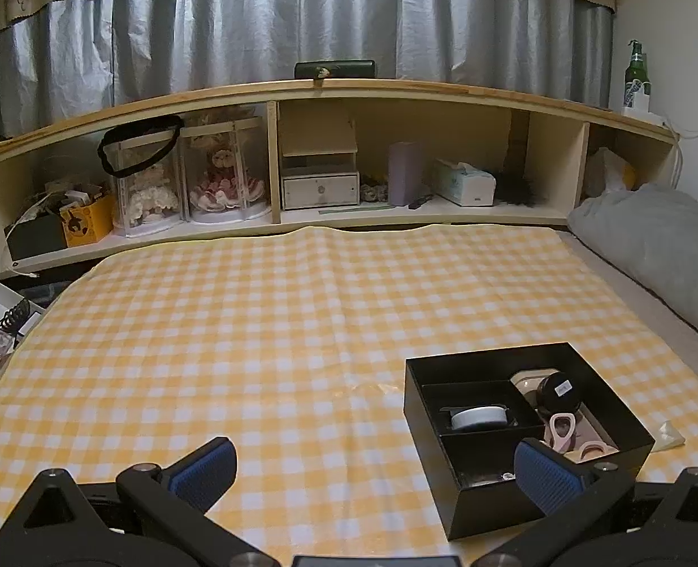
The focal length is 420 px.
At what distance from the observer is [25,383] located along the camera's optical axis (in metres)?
0.422

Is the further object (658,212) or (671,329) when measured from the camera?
(658,212)

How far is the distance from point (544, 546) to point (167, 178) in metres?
0.942

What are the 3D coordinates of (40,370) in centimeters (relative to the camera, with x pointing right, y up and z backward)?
(-41.7, -9.8, -44.7)

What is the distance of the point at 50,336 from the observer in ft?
1.690

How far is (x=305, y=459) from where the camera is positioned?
37.2 centimetres

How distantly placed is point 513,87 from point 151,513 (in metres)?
1.274

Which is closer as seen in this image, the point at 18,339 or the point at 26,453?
the point at 26,453

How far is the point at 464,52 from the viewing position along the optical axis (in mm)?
995

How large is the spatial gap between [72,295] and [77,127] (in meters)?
0.336

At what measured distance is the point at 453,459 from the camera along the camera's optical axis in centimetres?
32.5

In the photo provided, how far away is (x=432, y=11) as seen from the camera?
93.6 centimetres

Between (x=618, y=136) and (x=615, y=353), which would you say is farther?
(x=618, y=136)

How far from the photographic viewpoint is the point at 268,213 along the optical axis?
2.855 feet

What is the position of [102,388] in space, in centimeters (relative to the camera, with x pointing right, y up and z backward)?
(-30.1, -11.5, -43.5)

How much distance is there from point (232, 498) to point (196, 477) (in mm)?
261

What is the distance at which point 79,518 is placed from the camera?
0.063 metres

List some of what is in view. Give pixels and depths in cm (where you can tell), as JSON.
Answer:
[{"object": "black divided box", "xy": [611, 400], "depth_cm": 34.4}, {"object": "white round tin", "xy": [476, 417], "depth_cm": 34.1}, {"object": "clear plastic wrapper", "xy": [668, 434]}, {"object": "yellow checked cloth", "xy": [264, 327], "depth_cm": 56.3}, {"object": "wooden shelf", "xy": [320, 95], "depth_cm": 72.6}, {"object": "black round case", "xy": [560, 392], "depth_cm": 38.0}]
